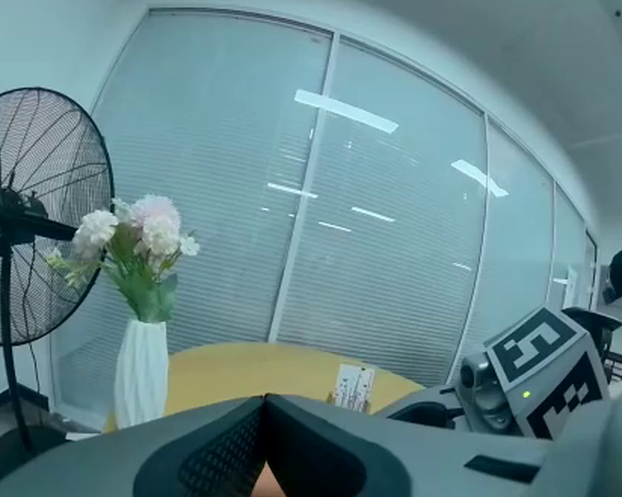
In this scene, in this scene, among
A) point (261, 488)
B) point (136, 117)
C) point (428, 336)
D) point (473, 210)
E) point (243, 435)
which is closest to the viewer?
point (243, 435)

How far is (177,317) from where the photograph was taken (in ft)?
2.758

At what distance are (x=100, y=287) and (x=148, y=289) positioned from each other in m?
0.927

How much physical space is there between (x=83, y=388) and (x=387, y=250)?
67.51 inches

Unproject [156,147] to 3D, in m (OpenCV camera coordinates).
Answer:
(-0.676, -0.484, 0.859)

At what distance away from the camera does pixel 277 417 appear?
0.279 feet

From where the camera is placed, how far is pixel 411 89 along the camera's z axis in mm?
1238

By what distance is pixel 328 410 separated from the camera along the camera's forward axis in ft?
0.281

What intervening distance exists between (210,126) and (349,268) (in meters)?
0.910

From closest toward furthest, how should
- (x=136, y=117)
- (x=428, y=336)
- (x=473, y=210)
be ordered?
(x=136, y=117) < (x=428, y=336) < (x=473, y=210)

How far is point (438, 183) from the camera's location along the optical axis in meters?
1.226

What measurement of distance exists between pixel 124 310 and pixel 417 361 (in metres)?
1.521

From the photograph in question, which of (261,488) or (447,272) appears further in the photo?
(447,272)

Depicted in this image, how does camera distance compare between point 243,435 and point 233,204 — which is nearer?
point 243,435

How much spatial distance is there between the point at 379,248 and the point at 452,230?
1.647 feet

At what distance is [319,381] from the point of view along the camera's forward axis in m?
0.657

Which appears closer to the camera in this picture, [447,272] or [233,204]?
[233,204]

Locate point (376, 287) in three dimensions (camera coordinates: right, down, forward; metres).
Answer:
(0.319, 0.184, 1.088)

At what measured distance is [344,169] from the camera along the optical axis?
107.6 cm

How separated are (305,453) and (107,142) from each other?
4.388 feet

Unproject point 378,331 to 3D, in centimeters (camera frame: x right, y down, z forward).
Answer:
(34.2, 40.3, 108.3)

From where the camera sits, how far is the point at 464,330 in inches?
49.13

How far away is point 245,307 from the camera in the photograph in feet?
3.025
